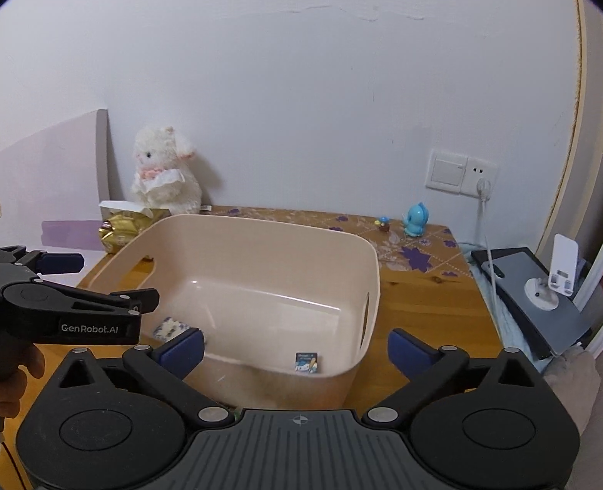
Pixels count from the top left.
Prompt: depth from camera for the surface at <234, 132>
Use cm.
Response: 57.6 cm

Prompt: closest to cam between the surface at <214, 286> and the surface at <246, 59>?
Response: the surface at <214, 286>

Prompt: Check: the surface at <488, 253> nearer than 100 cm to camera?
Response: yes

Prompt: distance camera the surface at <397, 265>
Use cm.
Response: 48.3 cm

Prompt: What's the depth to the surface at <404, 105>? Use cm.
Response: 50.1 cm

Prompt: What distance is the surface at <94, 119> from the camera at? Use cm.
Response: 52.7 cm

